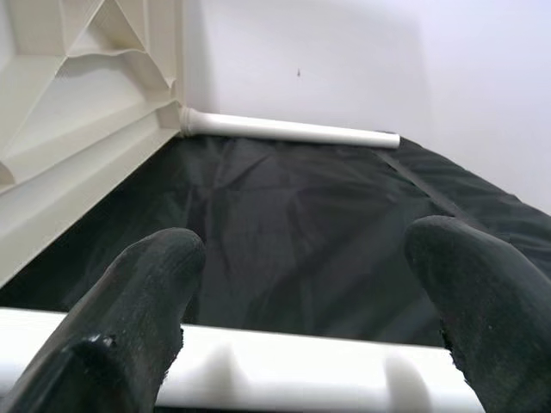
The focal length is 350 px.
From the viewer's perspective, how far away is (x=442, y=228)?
85 mm

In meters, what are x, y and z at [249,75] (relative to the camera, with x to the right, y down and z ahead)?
(-0.043, -0.232, 0.644)

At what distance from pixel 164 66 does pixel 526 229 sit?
46.9 cm

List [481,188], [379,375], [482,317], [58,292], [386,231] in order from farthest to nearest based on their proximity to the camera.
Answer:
[481,188]
[386,231]
[58,292]
[379,375]
[482,317]

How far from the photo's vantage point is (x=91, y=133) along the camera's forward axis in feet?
1.017

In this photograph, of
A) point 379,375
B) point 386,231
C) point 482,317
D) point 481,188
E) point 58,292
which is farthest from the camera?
point 481,188

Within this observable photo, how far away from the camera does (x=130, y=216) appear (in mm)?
297

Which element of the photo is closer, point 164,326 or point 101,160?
point 164,326

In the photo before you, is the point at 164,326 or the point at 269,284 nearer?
the point at 164,326

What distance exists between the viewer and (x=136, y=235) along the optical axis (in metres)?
0.269

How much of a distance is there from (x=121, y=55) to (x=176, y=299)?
375 mm

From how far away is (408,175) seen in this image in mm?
460

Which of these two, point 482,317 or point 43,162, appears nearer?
point 482,317

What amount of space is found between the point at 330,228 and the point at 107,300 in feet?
0.833

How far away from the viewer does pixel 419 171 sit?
0.485 m

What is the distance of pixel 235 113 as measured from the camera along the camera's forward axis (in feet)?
2.186

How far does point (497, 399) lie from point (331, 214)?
0.265 meters

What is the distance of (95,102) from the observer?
33.9 centimetres

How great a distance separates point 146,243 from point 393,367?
114 mm

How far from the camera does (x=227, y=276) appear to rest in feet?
0.753

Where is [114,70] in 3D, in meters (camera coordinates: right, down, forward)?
(-0.167, -0.136, 0.366)

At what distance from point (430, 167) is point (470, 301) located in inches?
18.93

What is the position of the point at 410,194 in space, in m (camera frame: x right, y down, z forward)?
(0.159, -0.007, 0.397)
